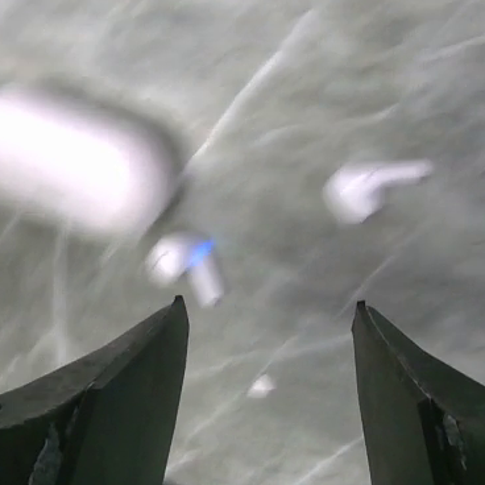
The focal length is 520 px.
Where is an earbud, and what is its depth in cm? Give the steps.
Position in the image: (181, 252)
Edge pixels: (153, 247), (222, 280)
Span in the image = sqrt((222 - 153)^2 + (280 - 247)^2) = 76 px
Actual span ≈ 2.8 cm
Depth = focal length * actual span / span in the image = 520 * 2.8 / 76 = 19.2 cm
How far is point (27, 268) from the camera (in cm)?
20.5
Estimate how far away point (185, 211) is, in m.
0.19
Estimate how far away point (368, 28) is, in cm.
15.7
